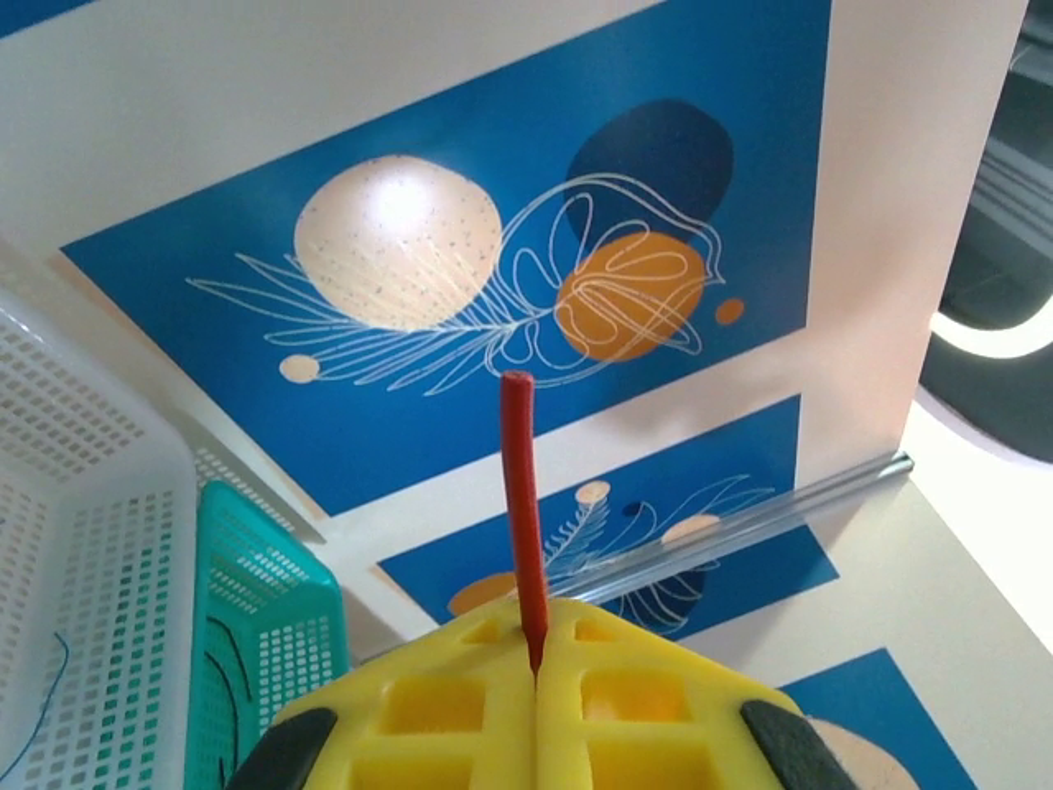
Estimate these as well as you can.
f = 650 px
In this image, would the circle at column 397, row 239 be right or left of the white basket at column 96, row 476?

right

In the camera image, is the teal basket at column 269, row 613 up or down from the white basket at column 96, row 476?

down

Which way must the white basket at column 96, row 476 move to reach the teal basket at column 269, row 613, left or right?

right

